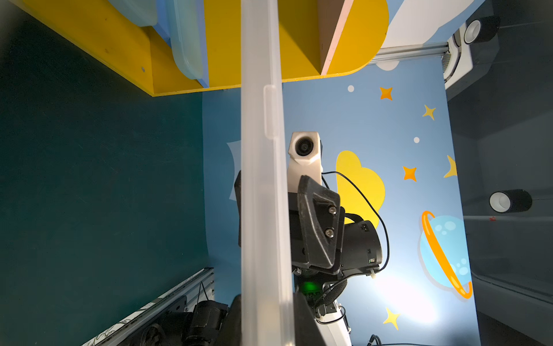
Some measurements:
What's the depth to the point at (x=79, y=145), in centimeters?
29.0 cm.
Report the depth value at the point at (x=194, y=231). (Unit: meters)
0.635 m.
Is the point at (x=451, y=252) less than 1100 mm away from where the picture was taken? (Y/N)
Y.
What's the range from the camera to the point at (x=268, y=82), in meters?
0.087 m.
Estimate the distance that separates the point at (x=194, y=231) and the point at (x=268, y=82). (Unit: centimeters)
63.1 cm.
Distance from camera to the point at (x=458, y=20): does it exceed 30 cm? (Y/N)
Y.
